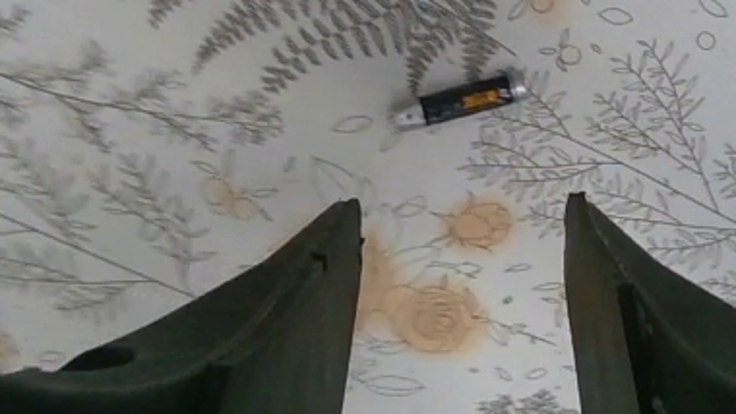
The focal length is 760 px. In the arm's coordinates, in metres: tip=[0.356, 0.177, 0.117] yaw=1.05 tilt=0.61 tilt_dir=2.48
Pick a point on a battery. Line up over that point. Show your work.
Battery: pixel (504, 89)
Going straight down, the gripper lands at: (439, 104)
Gap right in the picture ≈ 0.019 m
Gap up in the picture ≈ 0.004 m
Picture right, in the arm's axes = (cos(yaw), sin(yaw)) = (cos(1.05), sin(1.05)) = (0.498, 0.867)
Picture up, in the arm's axes = (-sin(yaw), cos(yaw)) = (-0.867, 0.498)
Move = gap right * picture right + gap up * picture up = 0.019 * (0.498, 0.867) + 0.004 * (-0.867, 0.498) = (0.006, 0.018) m
Goal = tip + move = (0.356, 0.177) + (0.006, 0.018) = (0.362, 0.195) m
Length of the move = sqrt(0.006^2 + 0.018^2) = 0.019 m
Lined up before the move (within 0.02 m)? 0.019 < 0.02, so yes
